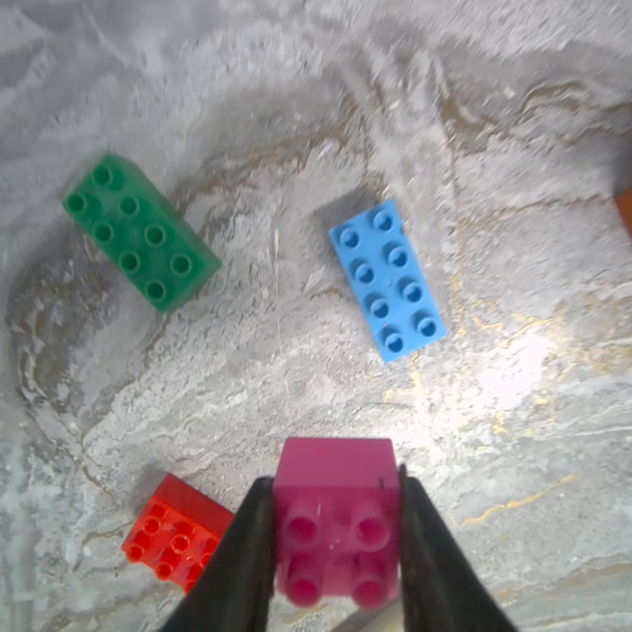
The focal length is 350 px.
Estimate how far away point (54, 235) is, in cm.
17.6
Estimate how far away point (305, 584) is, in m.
0.080
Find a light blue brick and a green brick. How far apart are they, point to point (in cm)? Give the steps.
Light blue brick: pixel (387, 280), depth ≈ 15.9 cm
Green brick: pixel (140, 233), depth ≈ 15.7 cm
Gap in the image plane ≈ 11.2 cm
Depth gap = 15.9 - 15.7 = 0.2 cm
Total distance = √(gap in the image plane² + depth gap²) = √(11.2² + 0.2²) = 11.2 cm
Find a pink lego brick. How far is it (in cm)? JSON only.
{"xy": [337, 520], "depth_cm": 8.1}
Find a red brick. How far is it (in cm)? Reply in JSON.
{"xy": [171, 533], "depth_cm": 17.2}
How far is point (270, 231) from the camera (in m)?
0.175
